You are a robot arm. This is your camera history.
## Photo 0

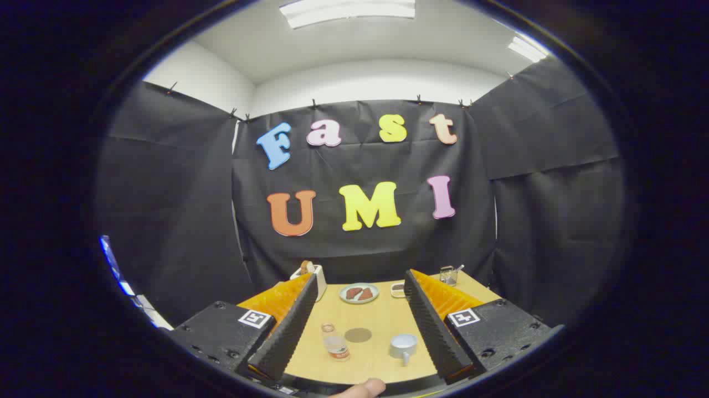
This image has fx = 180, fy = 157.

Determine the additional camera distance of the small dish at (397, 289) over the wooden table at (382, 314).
~21.4 cm
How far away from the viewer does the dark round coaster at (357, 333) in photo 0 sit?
~49.0 cm
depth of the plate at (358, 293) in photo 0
~78.9 cm
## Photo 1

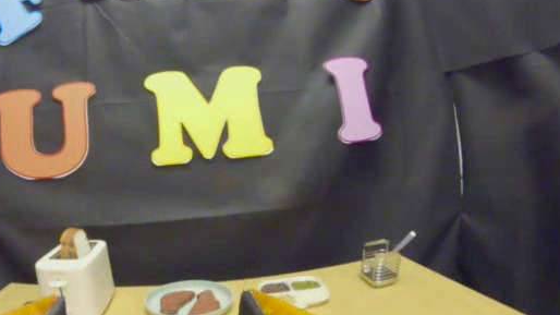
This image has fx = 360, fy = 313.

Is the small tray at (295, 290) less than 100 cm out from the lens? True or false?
True
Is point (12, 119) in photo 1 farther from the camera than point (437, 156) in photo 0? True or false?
False
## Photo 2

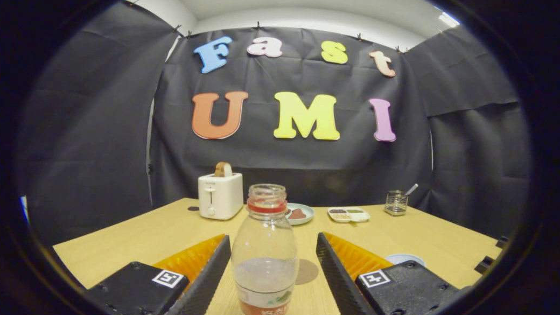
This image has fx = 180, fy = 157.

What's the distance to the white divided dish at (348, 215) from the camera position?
~57.7 cm
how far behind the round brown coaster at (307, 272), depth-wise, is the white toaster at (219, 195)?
~27.5 cm
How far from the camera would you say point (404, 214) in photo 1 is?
~114.6 cm
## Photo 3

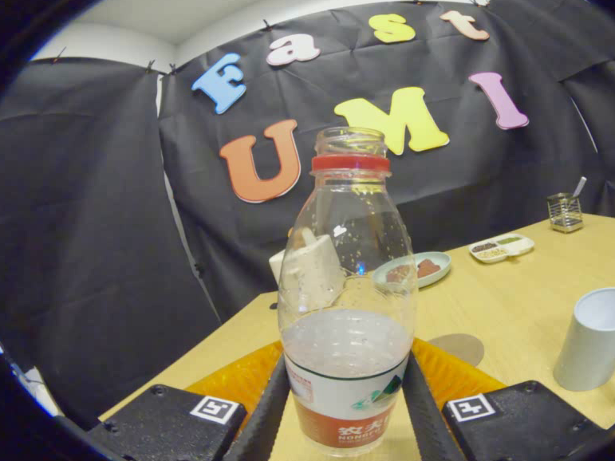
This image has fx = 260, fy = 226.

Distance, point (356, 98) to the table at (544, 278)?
~85.1 cm
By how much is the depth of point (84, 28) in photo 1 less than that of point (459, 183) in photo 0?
18.9 cm
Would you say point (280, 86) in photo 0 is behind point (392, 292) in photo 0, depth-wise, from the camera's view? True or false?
True
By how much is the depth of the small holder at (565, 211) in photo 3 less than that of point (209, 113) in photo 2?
43.6 cm
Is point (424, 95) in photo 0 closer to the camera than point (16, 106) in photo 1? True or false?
False
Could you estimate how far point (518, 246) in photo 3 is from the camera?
~48.1 cm
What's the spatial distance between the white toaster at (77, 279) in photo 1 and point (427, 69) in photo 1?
~131.3 cm
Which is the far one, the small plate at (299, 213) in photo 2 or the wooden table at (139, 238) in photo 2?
The small plate
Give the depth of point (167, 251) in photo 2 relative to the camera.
~27.8 cm
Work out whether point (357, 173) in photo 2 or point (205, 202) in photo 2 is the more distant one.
Point (357, 173) in photo 2
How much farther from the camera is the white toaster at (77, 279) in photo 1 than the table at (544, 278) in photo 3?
25.6 cm
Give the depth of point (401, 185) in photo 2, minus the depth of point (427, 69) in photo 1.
-36.0 cm
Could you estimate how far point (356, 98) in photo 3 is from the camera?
~81.4 cm
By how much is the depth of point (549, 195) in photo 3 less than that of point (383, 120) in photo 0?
48.8 cm
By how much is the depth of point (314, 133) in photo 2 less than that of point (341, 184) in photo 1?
20.5 cm
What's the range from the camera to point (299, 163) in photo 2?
~83.8 cm
